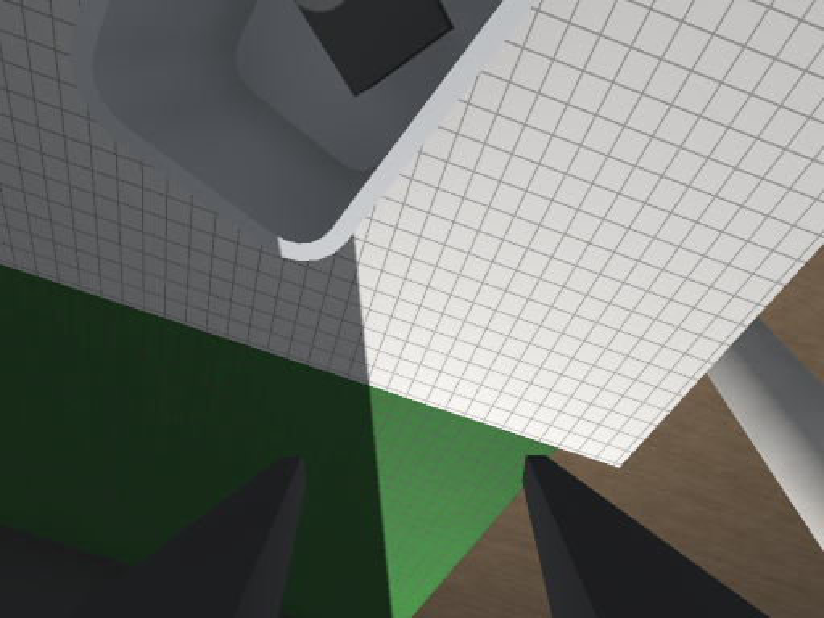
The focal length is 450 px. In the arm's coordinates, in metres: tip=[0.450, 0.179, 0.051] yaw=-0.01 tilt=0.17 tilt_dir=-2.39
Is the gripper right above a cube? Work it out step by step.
Cube: at (374, 34)
Where the gripper would land: (451, 213)
Gap right in the image ~ -0.025 m
Gap up in the image ~ 0.073 m
Image right, in the arm's axes = (cos(yaw), sin(yaw)) = (cos(-0.01), sin(-0.01)) = (1.000, -0.010)
Image up, in the arm's axes = (-sin(yaw), cos(yaw)) = (0.010, 1.000)
Move = gap right * image right + gap up * image up = -0.025 * (1.000, -0.010) + 0.073 * (0.010, 1.000) = (-0.024, 0.073) m
New position = tip + move = (0.450, 0.179) + (-0.024, 0.073) = (0.426, 0.252) m
Length of the move = sqrt((-0.024)**2 + 0.073**2) = 0.077 m
Lined up (within 0.02 m)? 0.077 >= 0.02, so no
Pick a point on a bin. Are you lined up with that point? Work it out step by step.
Bin: at (271, 107)
Where the gripper would land: (451, 213)
Gap right in the image ~ -0.077 m
Gap up in the image ~ 0.046 m
Image right, in the arm's axes = (cos(yaw), sin(yaw)) = (cos(-0.01), sin(-0.01)) = (1.000, -0.010)
Image up, in the arm's axes = (-sin(yaw), cos(yaw)) = (0.010, 1.000)
Move = gap right * image right + gap up * image up = -0.077 * (1.000, -0.010) + 0.046 * (0.010, 1.000) = (-0.077, 0.047) m
New position = tip + move = (0.450, 0.179) + (-0.077, 0.047) = (0.373, 0.226) m
Length of the move = sqrt((-0.077)**2 + 0.047**2) = 0.090 m
Lined up (within 0.02 m)? 0.090 >= 0.02, so no
